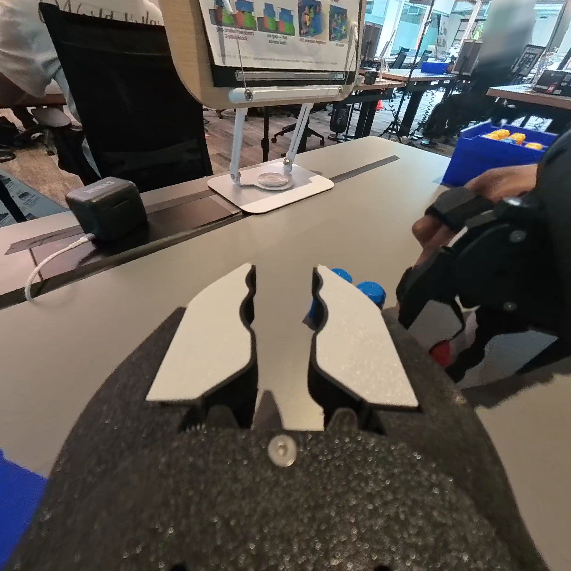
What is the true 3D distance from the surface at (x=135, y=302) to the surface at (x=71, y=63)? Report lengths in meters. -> 0.900 m.
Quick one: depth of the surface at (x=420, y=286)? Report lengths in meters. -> 0.145 m.
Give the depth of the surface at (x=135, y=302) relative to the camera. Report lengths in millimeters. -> 259 mm.
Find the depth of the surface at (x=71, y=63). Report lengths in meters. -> 0.685 m.
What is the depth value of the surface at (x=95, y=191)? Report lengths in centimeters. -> 30.1 cm.
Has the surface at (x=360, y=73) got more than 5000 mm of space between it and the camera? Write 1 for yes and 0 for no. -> 0
